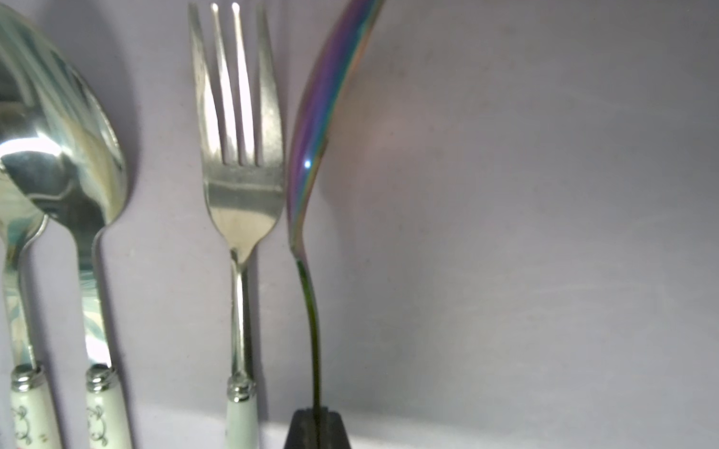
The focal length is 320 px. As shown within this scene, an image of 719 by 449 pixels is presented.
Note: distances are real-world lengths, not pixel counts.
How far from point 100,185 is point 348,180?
69 mm

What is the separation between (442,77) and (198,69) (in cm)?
6.3

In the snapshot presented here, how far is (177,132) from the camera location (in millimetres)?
86

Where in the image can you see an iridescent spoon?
(328, 105)

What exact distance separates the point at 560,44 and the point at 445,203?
1.62 inches

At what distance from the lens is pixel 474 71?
84 mm

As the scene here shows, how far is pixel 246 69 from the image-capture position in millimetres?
83

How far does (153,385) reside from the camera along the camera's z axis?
101 mm

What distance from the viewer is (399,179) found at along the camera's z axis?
0.290 ft

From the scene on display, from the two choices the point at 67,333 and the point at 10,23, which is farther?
the point at 67,333

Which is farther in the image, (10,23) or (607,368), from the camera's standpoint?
(607,368)

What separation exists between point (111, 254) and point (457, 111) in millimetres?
108

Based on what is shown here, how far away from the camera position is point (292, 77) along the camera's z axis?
0.083m

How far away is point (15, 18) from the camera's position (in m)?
0.063

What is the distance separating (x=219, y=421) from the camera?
4.08 inches

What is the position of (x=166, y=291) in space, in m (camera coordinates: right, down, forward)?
(-0.062, 0.020, 0.095)

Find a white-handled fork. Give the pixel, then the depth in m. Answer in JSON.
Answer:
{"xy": [240, 170], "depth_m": 0.087}

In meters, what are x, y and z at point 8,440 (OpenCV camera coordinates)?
(-0.139, 0.080, 0.106)
